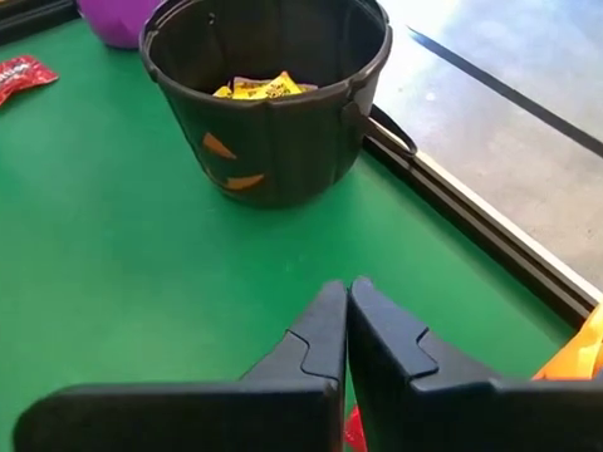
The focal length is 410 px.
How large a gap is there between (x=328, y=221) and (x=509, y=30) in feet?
7.047

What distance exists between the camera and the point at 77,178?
0.397 metres

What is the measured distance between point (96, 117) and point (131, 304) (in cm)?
23.7

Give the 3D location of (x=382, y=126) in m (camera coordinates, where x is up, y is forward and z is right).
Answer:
(0.098, 0.398, 0.080)

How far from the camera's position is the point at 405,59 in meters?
1.883

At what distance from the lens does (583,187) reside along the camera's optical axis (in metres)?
1.427

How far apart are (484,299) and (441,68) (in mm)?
1782

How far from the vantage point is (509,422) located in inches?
1.36

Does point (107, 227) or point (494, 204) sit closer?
point (107, 227)

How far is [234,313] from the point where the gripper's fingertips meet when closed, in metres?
0.221

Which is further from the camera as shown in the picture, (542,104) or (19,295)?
(542,104)

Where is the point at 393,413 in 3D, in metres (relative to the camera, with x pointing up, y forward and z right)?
(-0.030, 0.065, 0.015)

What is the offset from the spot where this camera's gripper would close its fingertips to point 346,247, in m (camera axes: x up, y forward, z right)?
(0.000, 0.234, 0.025)

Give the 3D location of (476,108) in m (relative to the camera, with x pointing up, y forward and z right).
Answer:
(0.491, 1.677, 0.733)

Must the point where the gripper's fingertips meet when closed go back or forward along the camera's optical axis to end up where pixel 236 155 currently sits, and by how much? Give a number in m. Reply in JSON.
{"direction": "forward", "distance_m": 0.182}

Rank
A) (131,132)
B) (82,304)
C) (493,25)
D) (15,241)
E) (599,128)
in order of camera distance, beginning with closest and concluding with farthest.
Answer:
(82,304), (15,241), (131,132), (599,128), (493,25)

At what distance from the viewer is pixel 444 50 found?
1.909 meters

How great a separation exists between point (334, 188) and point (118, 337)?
218 millimetres

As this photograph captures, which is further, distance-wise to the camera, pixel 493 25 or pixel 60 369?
pixel 493 25

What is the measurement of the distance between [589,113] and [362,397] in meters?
2.012

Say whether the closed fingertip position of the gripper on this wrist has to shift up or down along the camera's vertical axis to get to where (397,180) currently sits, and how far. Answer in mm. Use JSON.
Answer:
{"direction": "up", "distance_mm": 62}

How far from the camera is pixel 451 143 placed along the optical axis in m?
1.568

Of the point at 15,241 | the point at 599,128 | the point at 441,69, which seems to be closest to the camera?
the point at 15,241

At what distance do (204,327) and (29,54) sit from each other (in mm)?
448

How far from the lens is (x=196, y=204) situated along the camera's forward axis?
1.232 ft

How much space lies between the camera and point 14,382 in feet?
0.956

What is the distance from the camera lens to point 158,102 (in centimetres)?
45.7
